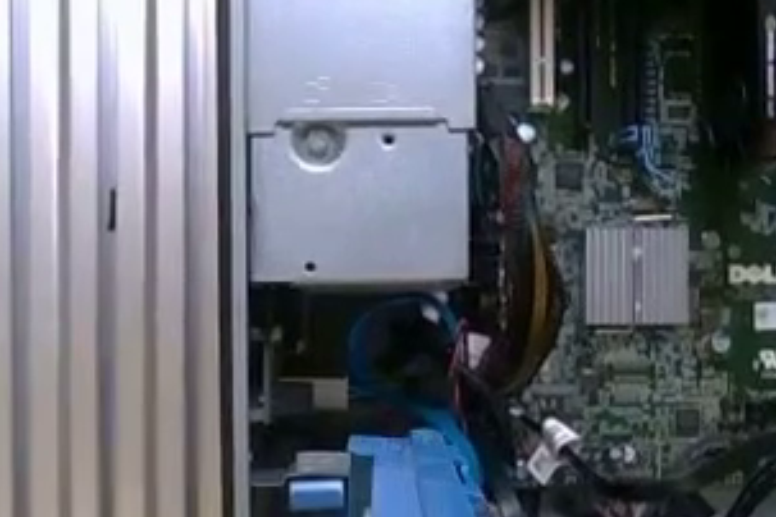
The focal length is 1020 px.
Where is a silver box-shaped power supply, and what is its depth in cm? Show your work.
Location: (359, 6)
Edges: (245, 18), (473, 16)
Size in pixels = √((473 − 245)² + (18 − 16)²) = 228 px
Actual size ≈ 6.5 cm
Depth = focal length × actual size / size in pixels = 1020 × 6.5 / 228 = 29.1 cm
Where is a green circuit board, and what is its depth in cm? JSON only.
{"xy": [764, 351], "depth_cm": 43.6}
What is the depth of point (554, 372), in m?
0.436
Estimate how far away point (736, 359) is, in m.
0.436
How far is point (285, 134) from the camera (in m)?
0.289
